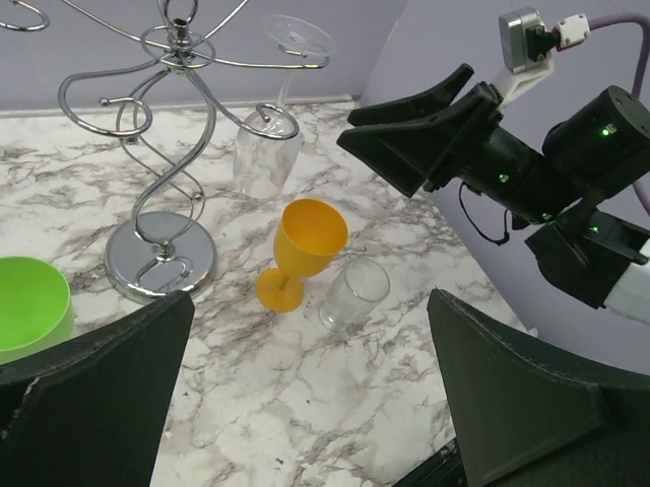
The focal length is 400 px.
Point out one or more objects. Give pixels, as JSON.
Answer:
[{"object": "silver scrolled wire rack", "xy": [163, 254]}]

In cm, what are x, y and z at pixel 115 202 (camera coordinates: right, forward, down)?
(-31.4, 58.3, -6.8)

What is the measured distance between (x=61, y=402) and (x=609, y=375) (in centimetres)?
10.3

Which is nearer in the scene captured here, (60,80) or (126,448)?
(126,448)

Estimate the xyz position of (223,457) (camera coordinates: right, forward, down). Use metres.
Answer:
(-0.119, 0.452, 0.239)

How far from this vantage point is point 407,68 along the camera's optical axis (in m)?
0.87

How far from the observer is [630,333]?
648 mm

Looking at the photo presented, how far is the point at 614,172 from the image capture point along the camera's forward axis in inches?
11.98

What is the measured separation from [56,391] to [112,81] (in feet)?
2.37

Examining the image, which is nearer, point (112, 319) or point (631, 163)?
point (631, 163)

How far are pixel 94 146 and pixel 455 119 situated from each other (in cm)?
56.9

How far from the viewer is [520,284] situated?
78.0cm

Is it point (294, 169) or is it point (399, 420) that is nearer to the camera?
point (399, 420)

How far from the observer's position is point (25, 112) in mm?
613

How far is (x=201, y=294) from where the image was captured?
0.55 metres

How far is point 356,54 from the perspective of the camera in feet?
2.90

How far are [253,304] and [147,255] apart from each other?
158 millimetres

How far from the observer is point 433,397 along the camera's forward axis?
591 mm
